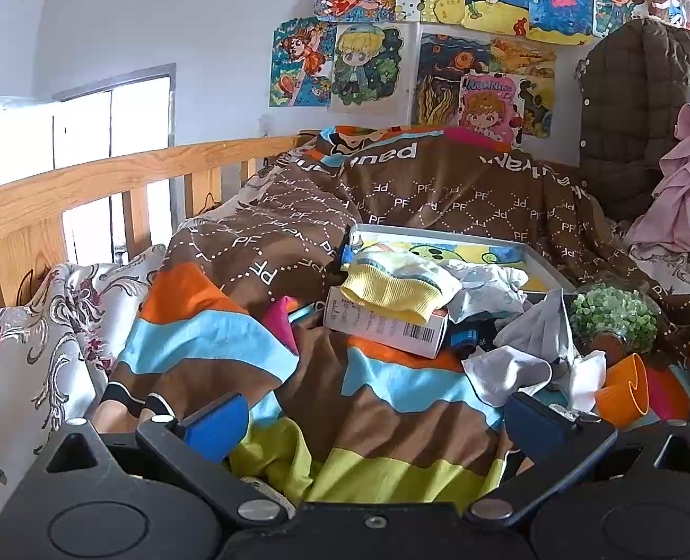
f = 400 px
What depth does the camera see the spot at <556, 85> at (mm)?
Looks like 1207 millimetres.

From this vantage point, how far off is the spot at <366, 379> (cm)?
34 centimetres or so.

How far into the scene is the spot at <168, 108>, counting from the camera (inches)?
Approximately 61 inches.

